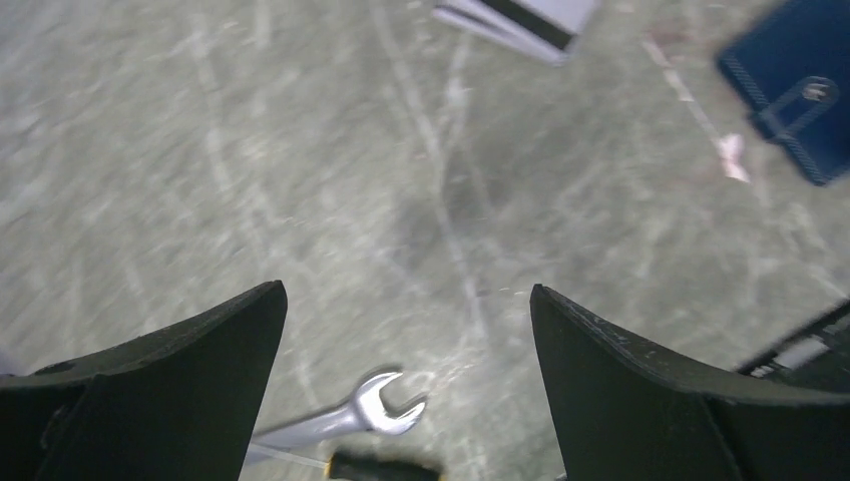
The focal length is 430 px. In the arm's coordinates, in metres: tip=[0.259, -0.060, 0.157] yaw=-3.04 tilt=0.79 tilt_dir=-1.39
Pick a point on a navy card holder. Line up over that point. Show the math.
Navy card holder: at (783, 64)
Where the gripper would land: (434, 248)
Gap right in the picture ≈ 0.204 m
Gap up in the picture ≈ 0.113 m
Picture right, in the arm's axes = (cos(yaw), sin(yaw)) = (cos(-3.04), sin(-3.04)) = (-0.995, -0.101)
Picture up, in the arm's axes = (-sin(yaw), cos(yaw)) = (0.101, -0.995)
Move = gap right · picture right + gap up · picture up = 0.204 · (-0.995, -0.101) + 0.113 · (0.101, -0.995) = (-0.192, -0.133) m
Goal = tip + move = (0.259, -0.060) + (-0.192, -0.133) = (0.067, -0.193) m
Length of the move = √((-0.192)² + (-0.133)²) = 0.234 m
Lined up to begin with (within 0.02 m)? 0.234 ≥ 0.02, so no
